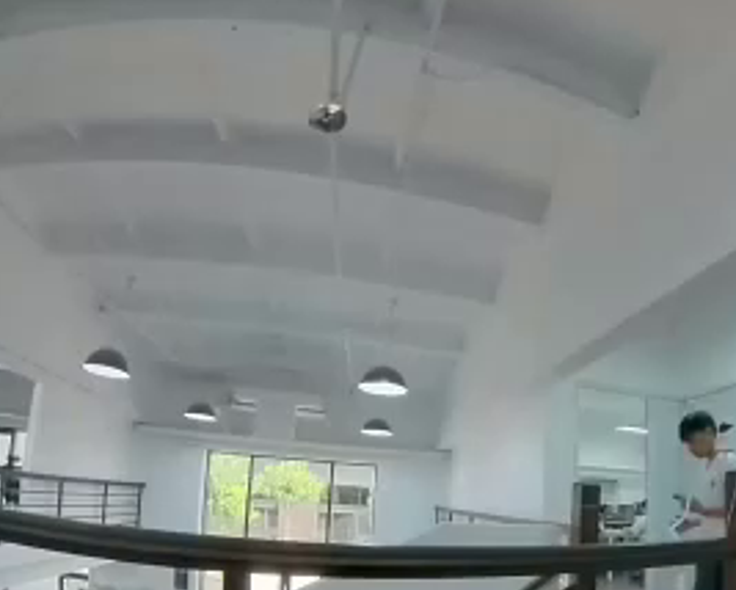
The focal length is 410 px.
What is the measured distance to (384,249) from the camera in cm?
505.8

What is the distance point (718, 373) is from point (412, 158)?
3.598 metres

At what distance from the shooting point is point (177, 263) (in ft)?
18.591

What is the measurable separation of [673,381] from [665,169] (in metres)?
2.939

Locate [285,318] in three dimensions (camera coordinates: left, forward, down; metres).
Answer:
(1.161, 6.347, 0.307)

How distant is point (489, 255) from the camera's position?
4766 mm

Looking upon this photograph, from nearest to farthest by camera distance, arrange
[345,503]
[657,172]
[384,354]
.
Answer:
[657,172], [345,503], [384,354]

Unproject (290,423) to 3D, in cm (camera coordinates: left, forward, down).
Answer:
(127.6, 670.9, 192.5)

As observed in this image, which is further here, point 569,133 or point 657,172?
point 569,133

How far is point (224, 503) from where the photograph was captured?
652.7 cm

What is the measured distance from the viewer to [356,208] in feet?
14.828

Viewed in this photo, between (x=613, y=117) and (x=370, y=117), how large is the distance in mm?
1845

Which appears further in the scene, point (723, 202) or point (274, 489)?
point (274, 489)

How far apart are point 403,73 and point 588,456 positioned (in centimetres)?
465.0

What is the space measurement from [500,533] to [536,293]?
223.7 cm

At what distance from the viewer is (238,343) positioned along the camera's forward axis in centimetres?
708.7

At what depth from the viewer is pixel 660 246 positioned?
1.853 meters

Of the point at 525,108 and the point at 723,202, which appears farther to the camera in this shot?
the point at 525,108

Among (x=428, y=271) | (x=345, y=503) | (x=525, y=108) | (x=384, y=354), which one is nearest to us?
(x=525, y=108)

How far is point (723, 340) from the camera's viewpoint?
122.96 inches

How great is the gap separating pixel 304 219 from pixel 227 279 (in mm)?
1644

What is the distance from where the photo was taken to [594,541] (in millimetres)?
2087

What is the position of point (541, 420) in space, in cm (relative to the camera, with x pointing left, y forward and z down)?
(-157.3, 356.0, 113.5)
